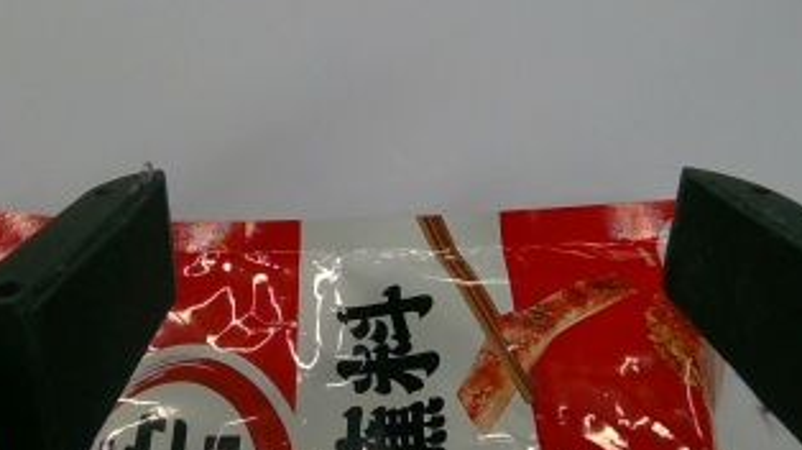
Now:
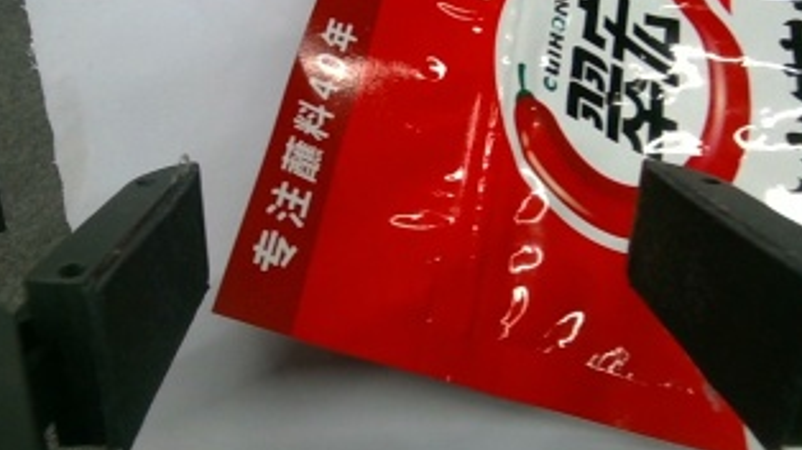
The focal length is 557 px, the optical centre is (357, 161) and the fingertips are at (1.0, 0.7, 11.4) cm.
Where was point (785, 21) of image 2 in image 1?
[344, 412]
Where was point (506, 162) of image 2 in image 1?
out of view
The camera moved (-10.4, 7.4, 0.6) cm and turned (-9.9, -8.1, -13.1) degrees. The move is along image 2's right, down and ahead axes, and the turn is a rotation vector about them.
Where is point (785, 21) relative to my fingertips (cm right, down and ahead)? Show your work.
Match in image 1: (344, 412)
Lens distortion: small
Corrected for the turn = (344, 412) rotated by (9.9, 8.1, 13.1) degrees = (378, 304)
Shift in x = 378 - 785 = -407 px
Pixels from centre = 378 - 357 = 21 px
Depth = (focal length * move right - pixels from centre * move ahead) / shift = (557 * (-10.4) - 21 * 0.6) / (-407) = (-5792.8 - 12.6) / (-407) = -5805.4 / (-407) = 14.3 cm
Right of the camera = (x - centre x) * depth / focal length = (785 - 357) * 14.3 / 557 = 11.0 cm
Down from the camera = (y - centre y) * depth / focal length = (21 - 161) * 14.3 / 557 = -3.6 cm
Offset = (right, down, depth) - fingertips = (11.0, -3.6, 14.3) - (1.0, 0.7, 11.4) = (10.0, -4.3, 2.9) cm
Would closing now pinch that exact spot? no
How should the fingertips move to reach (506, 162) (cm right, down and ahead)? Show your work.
Match in image 1: out of view, so can't triangulate
Depth by eye ~ 12.4 cm
Right of the camera = (x - centre x) * depth / focal length = (506 - 357) * 12.4 / 557 = 3.3 cm
Down from the camera = (y - centre y) * depth / focal length = (162 - 161) * 12.4 / 557 = 0.0 cm
Offset = (right, down, depth) - fingertips = (3.3, 0.0, 12.4) - (1.0, 0.7, 11.4) = (2.3, -0.7, 1.0) cm
Would closing now pinch that exact spot? maybe
